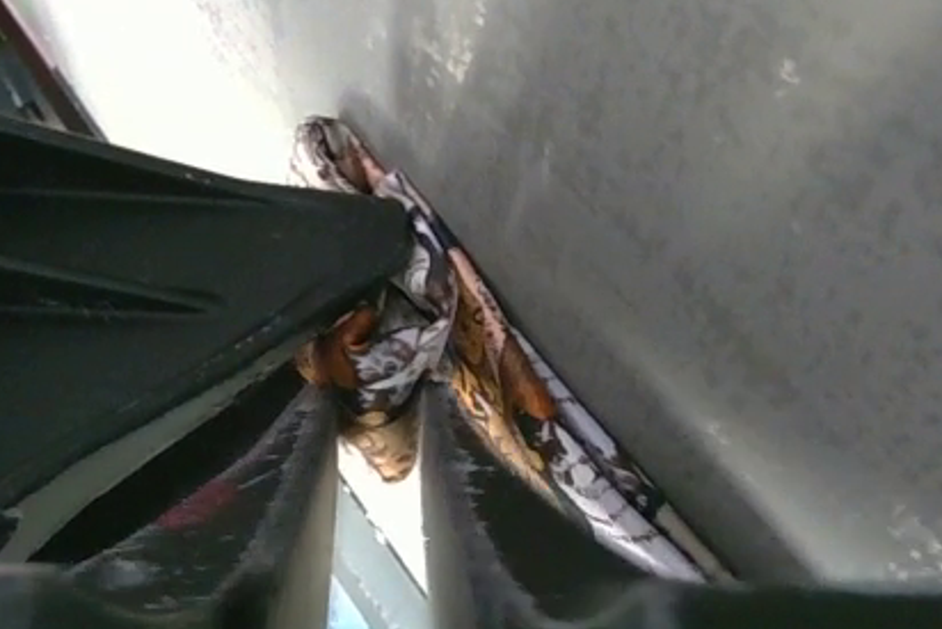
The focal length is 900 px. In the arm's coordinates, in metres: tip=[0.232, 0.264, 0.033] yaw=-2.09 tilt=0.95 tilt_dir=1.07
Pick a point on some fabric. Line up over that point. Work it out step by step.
Fabric: pixel (440, 325)
Where the gripper would land: (447, 358)
Error right in the image ≈ -0.001 m
Error up in the image ≈ 0.008 m
Image right, in the arm's axes = (cos(yaw), sin(yaw)) = (cos(-2.09), sin(-2.09)) = (-0.496, -0.868)
Image up, in the arm's axes = (-sin(yaw), cos(yaw)) = (0.868, -0.496)
Move = error right × image right + error up × image up = -0.001 × (-0.496, -0.868) + 0.008 × (0.868, -0.496) = (0.007, -0.003) m
New position = tip + move = (0.232, 0.264) + (0.007, -0.003) = (0.239, 0.261) m
Distance to move = √(0.007² + (-0.003)²) = 0.008 m
Lined up already (within 0.02 m)? 0.008 < 0.02, so yes
